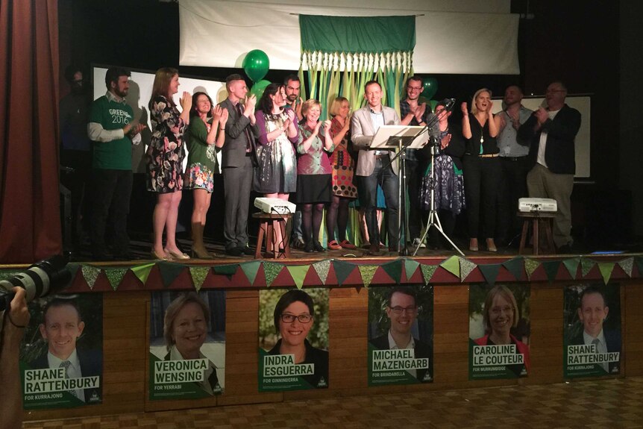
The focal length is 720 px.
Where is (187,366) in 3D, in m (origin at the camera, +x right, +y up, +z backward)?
(-0.89, -1.01, -4.79)

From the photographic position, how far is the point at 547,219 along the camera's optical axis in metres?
6.18

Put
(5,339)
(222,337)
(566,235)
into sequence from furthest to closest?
(566,235), (222,337), (5,339)

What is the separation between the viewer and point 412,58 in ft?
24.0

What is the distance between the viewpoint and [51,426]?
172 inches

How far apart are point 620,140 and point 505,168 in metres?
1.92

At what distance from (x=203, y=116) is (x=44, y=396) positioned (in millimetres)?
2505

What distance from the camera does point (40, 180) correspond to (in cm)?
455

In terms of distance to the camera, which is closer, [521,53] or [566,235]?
[566,235]

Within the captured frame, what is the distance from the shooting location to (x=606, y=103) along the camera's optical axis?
782 cm

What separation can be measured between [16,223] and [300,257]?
208cm

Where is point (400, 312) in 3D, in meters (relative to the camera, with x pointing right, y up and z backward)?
(0.57, -0.71, -5.20)

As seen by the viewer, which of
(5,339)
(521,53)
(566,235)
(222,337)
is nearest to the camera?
(5,339)

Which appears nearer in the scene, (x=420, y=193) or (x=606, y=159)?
(x=420, y=193)

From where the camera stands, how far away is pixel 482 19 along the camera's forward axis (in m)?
7.43

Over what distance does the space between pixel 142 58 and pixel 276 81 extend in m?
1.37

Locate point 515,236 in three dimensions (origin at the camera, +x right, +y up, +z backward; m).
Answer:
(1.90, -0.21, -7.05)

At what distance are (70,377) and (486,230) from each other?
3753mm

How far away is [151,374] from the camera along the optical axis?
471 cm

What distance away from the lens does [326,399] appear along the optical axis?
502 cm

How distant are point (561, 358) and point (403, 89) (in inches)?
118

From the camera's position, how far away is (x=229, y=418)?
4586mm

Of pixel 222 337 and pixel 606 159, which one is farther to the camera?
pixel 606 159
